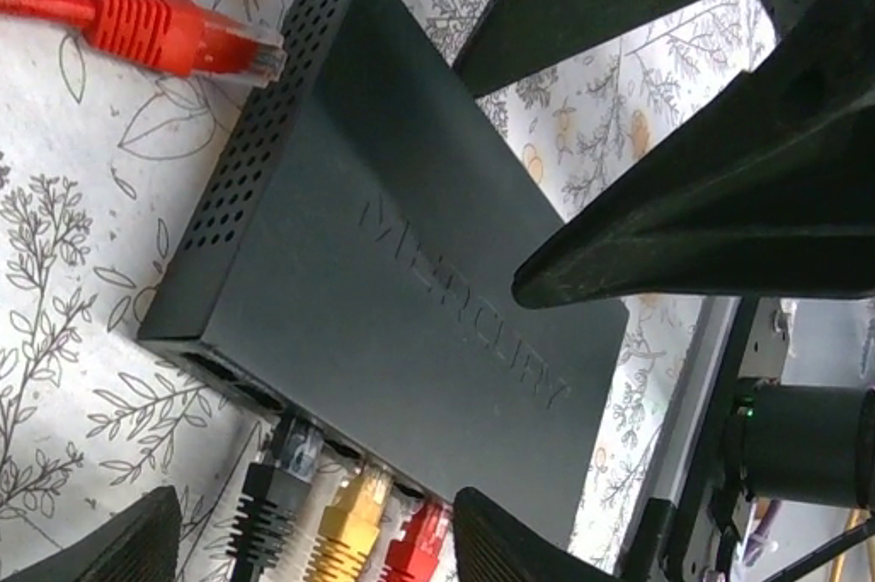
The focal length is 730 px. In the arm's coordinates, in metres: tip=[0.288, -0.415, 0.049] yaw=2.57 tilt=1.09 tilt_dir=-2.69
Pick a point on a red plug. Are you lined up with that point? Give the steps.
Red plug: at (157, 29)
Spot straight below the gripper: (256, 485)
Error right in the image ≈ -0.025 m
Error up in the image ≈ 0.094 m
Image right, in the arm's axes = (cos(yaw), sin(yaw)) = (cos(2.57), sin(2.57)) = (-0.841, 0.541)
Image up, in the arm's axes = (-sin(yaw), cos(yaw)) = (-0.541, -0.841)
Move = error right · image right + error up · image up = -0.025 · (-0.841, 0.541) + 0.094 · (-0.541, -0.841) = (-0.030, -0.093) m
Target = tip + move = (0.288, -0.415) + (-0.030, -0.093) = (0.258, -0.508) m
Distance to move = √((-0.030)² + (-0.093)²) = 0.098 m
Lined up (within 0.02 m)? 0.098 ≥ 0.02, so no
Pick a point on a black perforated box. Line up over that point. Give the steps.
Black perforated box: at (337, 310)
Spot straight below the gripper: (256, 485)
Error right in the image ≈ 0.013 m
Error up in the image ≈ 0.039 m
Image right, in the arm's axes = (cos(yaw), sin(yaw)) = (cos(2.57), sin(2.57)) = (-0.841, 0.541)
Image up, in the arm's axes = (-sin(yaw), cos(yaw)) = (-0.541, -0.841)
Move = error right · image right + error up · image up = 0.013 · (-0.841, 0.541) + 0.039 · (-0.541, -0.841) = (-0.032, -0.026) m
Target = tip + move = (0.288, -0.415) + (-0.032, -0.026) = (0.256, -0.441) m
Distance to move = √((-0.032)² + (-0.026)²) = 0.041 m
Lined up to begin with (within 0.02 m)? 0.041 ≥ 0.02, so no
